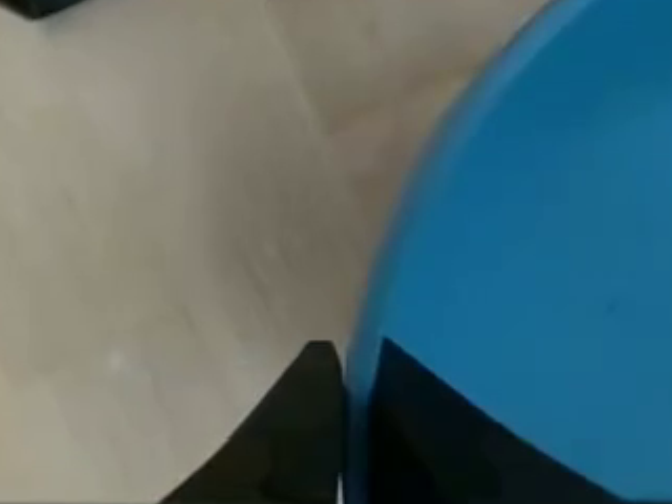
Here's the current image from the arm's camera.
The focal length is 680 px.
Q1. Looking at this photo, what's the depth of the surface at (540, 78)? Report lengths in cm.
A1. 10.7 centimetres

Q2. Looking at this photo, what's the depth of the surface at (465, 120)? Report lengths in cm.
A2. 9.6 centimetres

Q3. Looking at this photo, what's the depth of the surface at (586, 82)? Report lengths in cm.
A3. 11.3 centimetres

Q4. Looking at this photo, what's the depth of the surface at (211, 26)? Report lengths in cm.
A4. 14.7 centimetres

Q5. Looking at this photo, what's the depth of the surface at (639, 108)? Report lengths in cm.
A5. 12.1 centimetres

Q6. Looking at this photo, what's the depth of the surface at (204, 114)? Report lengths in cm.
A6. 15.0 centimetres

